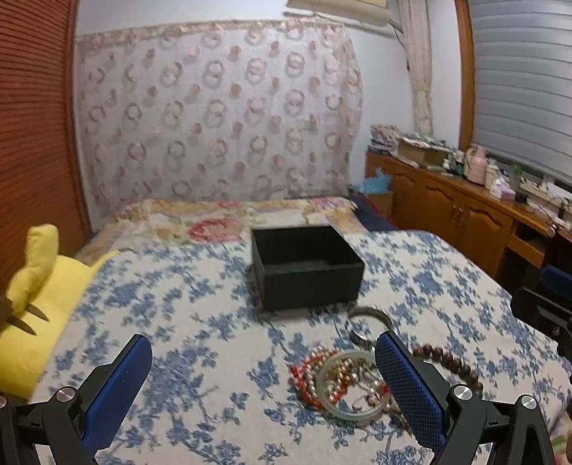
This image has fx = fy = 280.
point-to-point distance the yellow plush toy at pixel (35, 302)–the point at (261, 324) ... 50.6 cm
the yellow plush toy at pixel (35, 302) depth from viewpoint ... 38.8 cm
the point at (261, 324) z distance from camera ... 30.7 cm
viewer distance to the point at (153, 225) ... 119.2 cm
